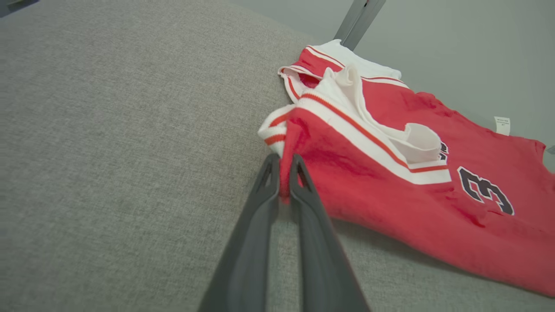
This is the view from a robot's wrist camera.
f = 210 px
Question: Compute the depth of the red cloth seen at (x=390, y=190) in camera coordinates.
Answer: About 14.2 cm

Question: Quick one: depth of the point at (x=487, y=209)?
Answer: About 20.0 cm

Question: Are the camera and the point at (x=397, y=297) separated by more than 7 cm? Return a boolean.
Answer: True

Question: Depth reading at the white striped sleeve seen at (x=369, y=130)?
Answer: About 13.6 cm

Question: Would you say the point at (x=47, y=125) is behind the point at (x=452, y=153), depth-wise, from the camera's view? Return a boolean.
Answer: False

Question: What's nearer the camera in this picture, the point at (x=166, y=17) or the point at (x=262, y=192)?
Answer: The point at (x=262, y=192)

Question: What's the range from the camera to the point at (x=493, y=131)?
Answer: About 32.8 cm

